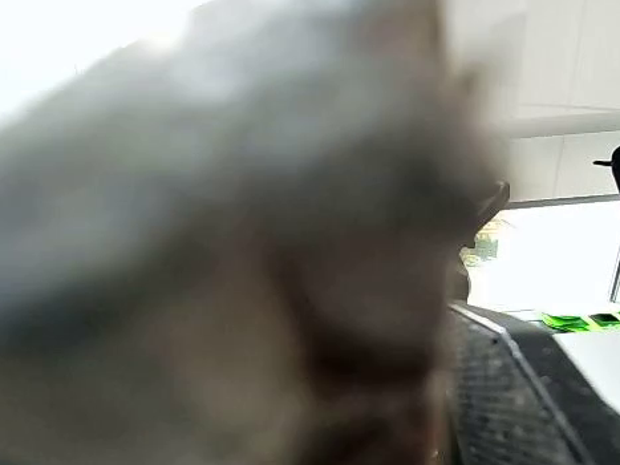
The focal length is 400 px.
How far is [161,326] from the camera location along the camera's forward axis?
54mm

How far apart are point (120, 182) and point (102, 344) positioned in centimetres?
2.2

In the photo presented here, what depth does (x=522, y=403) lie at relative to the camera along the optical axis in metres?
0.058

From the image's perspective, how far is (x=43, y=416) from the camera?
0.051 metres

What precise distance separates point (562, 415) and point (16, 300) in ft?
0.239

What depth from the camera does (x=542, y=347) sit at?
63 millimetres

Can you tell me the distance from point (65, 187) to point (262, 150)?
0.028m

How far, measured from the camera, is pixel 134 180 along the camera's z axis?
5.9 centimetres

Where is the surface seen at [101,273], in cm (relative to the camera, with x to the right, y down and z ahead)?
(-2.7, 0.5, 5.2)

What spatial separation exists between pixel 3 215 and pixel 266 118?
0.038 metres

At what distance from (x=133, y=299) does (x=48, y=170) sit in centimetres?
2.3

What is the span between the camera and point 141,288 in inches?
2.09

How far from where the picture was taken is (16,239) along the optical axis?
0.054m

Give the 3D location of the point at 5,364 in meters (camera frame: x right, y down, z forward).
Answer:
(-0.038, 0.017, 0.050)

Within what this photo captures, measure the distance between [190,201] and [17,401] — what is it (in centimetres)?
3.4

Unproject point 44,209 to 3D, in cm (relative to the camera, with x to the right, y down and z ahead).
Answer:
(-3.6, -0.3, 5.6)

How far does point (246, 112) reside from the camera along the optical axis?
6.5 cm

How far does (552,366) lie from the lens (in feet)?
0.194
